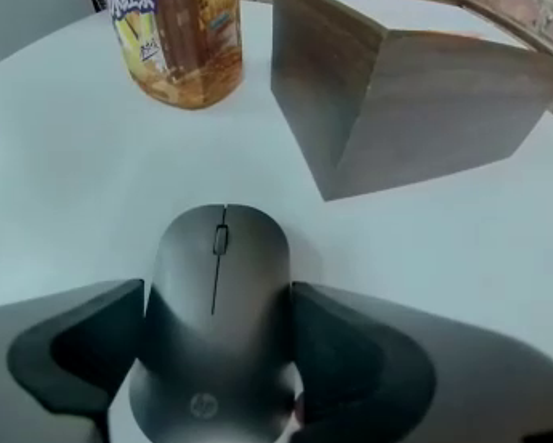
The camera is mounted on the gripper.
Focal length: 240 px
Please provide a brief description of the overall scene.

A dark grey computer mouse is positioned between the two fingers of a gripper, above a pale, smooth surface. Beyond it are a container with a colourful label and brown contents, and a box-like object with greyish-brown sides.

How much farther off is the spot at <48, 58> than the dark grey computer mouse located at <213, 315> in centimetres?

Depth difference is 15.7 cm.

Length of the straight line joining the dark grey computer mouse located at <213, 315> and the brown wooden box located at <417, 90> in centimetres?

Approximately 11.8 cm.

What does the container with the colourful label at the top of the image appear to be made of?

It appears to be made of a clear material, such as plastic or glass.

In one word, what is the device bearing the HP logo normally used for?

Pointing

How far away does the spot at <185, 379> sit from the point where this was shot in centimetres?

The spot at <185, 379> sits about 7.7 cm away.

